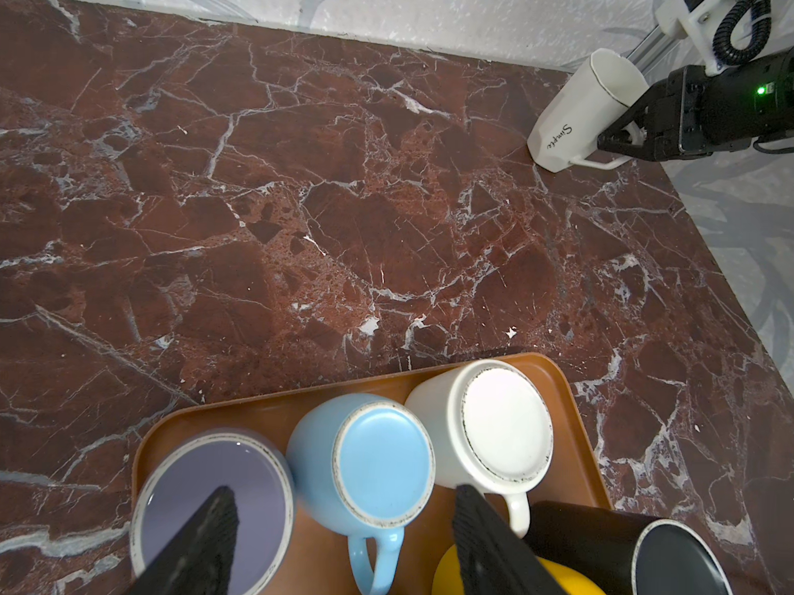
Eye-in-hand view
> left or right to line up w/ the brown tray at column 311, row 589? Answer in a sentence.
To grasp the brown tray at column 311, row 589, the jaws have to slide left.
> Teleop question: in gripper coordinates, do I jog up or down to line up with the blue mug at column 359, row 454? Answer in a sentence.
For pointing at the blue mug at column 359, row 454, the required vertical shift in the tool frame is down.
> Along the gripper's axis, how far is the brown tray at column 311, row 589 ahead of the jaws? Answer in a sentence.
Counting only the direction the gripper points, the brown tray at column 311, row 589 is ahead of the jaw tips by 72mm.
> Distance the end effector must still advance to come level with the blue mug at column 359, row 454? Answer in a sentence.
Ignoring sideways offset, the blue mug at column 359, row 454 is ahead of the fingertips along the approach axis by 67mm.
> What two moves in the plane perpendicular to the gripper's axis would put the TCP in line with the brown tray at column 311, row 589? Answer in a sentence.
To center the brown tray at column 311, row 589 on the tool axis, the gripper moves 22mm to the left and 183mm down.
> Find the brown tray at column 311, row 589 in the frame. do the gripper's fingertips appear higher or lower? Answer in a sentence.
The gripper's fingertips are higher in the frame.
